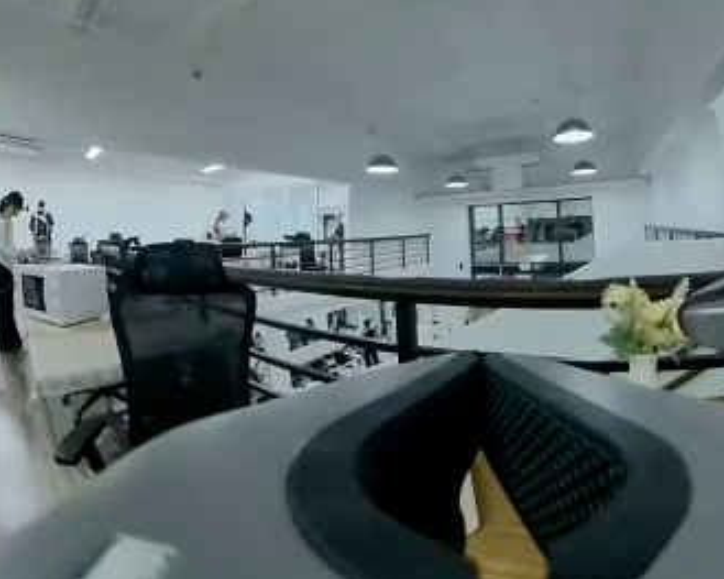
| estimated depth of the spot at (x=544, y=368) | 0.09 m. |
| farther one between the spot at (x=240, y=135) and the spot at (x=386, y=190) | The spot at (x=386, y=190). |
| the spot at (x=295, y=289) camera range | 1.35 m. |
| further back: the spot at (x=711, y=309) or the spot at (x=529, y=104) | The spot at (x=529, y=104). |
